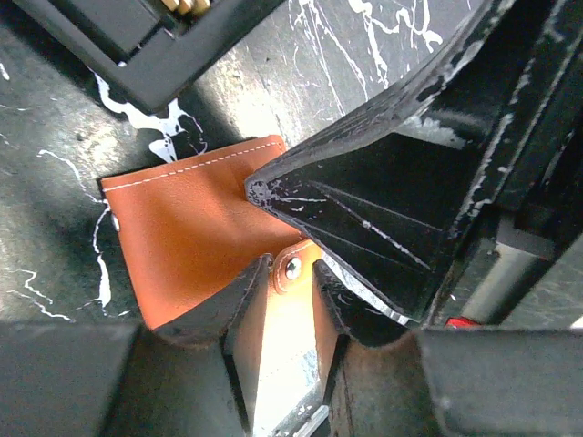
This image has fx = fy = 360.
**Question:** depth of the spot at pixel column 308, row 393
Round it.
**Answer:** 21cm

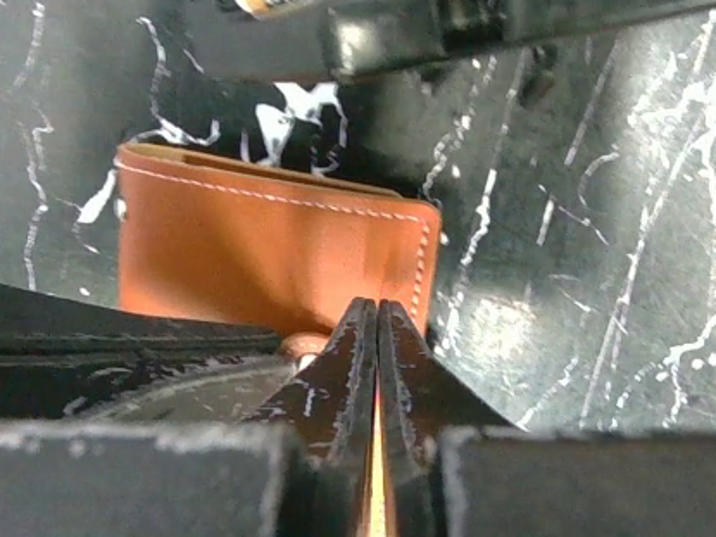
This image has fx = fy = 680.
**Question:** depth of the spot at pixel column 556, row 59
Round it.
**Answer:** 14cm

